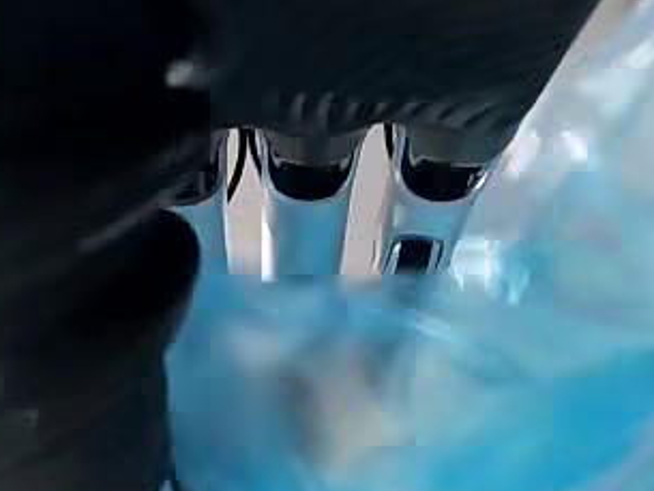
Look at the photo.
The camera depth at the spot at pixel column 511, row 58 is 8.1cm.
Measured from the camera, the closer of the spot at pixel column 215, row 219 and the spot at pixel column 125, row 335 is the spot at pixel column 125, row 335.
From the viewpoint of this photo, the spot at pixel column 136, row 444 is 6.9cm away.
The distance from the camera to the spot at pixel column 69, row 217 is 5.3cm.
The spot at pixel column 309, row 157 has a depth from the camera of 11.1cm.
Relative to the camera, the spot at pixel column 419, row 13 sits at a depth of 7.0cm.
